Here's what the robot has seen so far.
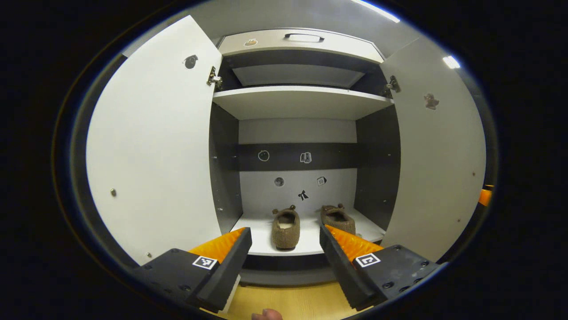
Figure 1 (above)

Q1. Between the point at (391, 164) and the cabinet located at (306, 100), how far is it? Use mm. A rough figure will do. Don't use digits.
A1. three hundred nineteen millimetres

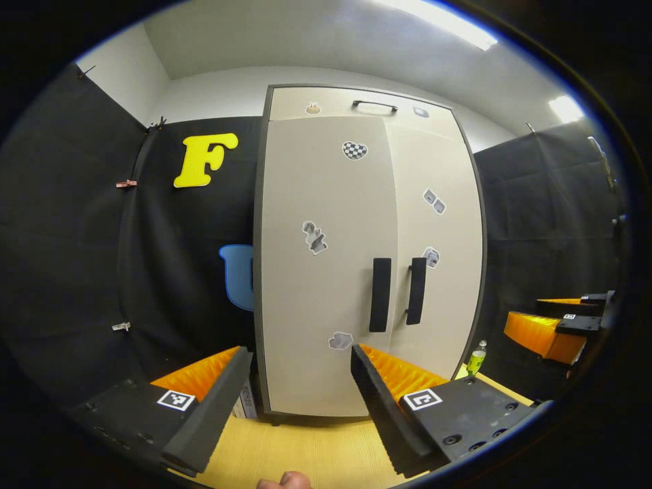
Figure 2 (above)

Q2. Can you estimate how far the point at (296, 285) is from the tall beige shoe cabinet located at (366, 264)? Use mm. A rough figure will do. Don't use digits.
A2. one hundred thirty-nine millimetres

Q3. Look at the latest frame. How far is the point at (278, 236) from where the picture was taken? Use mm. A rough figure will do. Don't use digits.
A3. four hundred nine millimetres

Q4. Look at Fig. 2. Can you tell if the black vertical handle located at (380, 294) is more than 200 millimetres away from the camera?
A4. yes

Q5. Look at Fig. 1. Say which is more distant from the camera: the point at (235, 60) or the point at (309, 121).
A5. the point at (309, 121)

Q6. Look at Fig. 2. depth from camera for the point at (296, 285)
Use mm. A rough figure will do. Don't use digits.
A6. four hundred six millimetres

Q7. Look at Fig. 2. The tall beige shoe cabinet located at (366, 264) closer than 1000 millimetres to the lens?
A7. yes

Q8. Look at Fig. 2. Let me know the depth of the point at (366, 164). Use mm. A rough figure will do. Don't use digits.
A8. four hundred eleven millimetres

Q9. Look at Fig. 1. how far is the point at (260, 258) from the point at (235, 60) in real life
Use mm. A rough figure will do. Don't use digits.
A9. eight hundred twenty-six millimetres

